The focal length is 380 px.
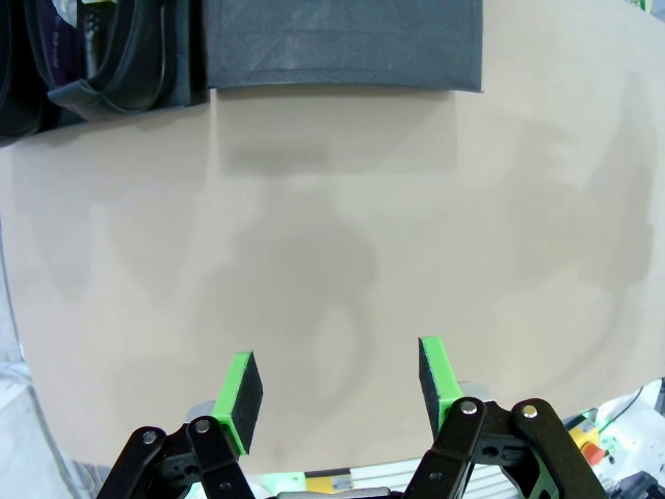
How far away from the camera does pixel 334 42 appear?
0.245 metres

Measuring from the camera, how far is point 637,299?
405 mm

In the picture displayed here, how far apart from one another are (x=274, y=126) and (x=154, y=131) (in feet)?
0.363

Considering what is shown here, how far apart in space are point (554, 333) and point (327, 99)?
361 millimetres

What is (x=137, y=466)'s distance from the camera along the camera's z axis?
7.7 centimetres

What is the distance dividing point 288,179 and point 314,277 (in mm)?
91

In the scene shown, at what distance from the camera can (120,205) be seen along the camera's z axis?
1.007 ft

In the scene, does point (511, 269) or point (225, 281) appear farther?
point (511, 269)

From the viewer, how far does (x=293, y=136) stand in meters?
0.318

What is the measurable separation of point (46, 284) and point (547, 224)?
533 millimetres

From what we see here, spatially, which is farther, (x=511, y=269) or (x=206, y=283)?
(x=511, y=269)

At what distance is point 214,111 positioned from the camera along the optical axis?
1.001 ft

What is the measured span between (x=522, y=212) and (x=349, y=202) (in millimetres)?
183

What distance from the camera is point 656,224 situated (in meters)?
0.390

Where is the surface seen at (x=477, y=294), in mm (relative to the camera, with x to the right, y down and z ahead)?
(147, 40, 366)

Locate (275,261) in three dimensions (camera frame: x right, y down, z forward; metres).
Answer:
(-0.052, 0.006, 0.334)

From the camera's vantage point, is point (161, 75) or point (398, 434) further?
point (398, 434)

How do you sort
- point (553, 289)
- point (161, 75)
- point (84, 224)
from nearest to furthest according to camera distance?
point (161, 75), point (84, 224), point (553, 289)

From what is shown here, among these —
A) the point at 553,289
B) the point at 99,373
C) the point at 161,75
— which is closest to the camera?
the point at 161,75

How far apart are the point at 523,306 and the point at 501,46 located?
281 millimetres

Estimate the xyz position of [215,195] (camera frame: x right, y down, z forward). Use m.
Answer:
(-0.104, -0.052, 0.318)

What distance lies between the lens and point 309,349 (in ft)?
1.157

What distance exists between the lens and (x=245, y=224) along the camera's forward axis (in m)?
0.326
